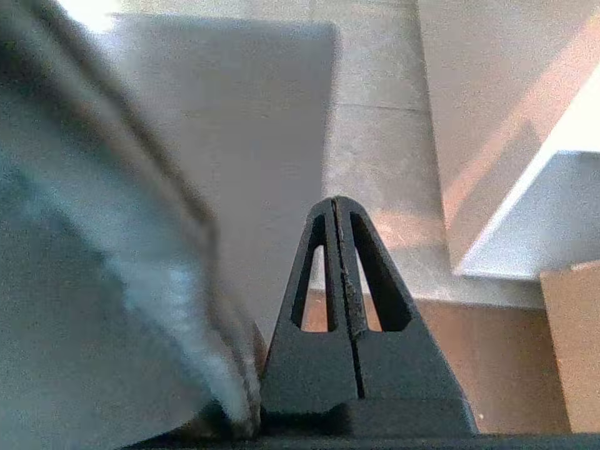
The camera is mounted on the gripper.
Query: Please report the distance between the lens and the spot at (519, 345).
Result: The distance between the lens and the spot at (519, 345) is 0.82 m.
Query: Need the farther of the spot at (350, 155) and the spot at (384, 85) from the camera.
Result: Comparing the spot at (350, 155) with the spot at (384, 85), the object at greater depth is the spot at (384, 85).
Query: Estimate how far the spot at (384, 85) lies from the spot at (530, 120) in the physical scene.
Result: The direct distance between the spot at (530, 120) and the spot at (384, 85) works out to 0.83 m.
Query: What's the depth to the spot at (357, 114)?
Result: Measured from the camera, the spot at (357, 114) is 1.23 m away.
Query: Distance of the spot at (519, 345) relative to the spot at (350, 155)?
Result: The direct distance between the spot at (350, 155) and the spot at (519, 345) works out to 0.63 m.
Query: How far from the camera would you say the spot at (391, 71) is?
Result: From where the picture was taken, the spot at (391, 71) is about 1.36 m away.
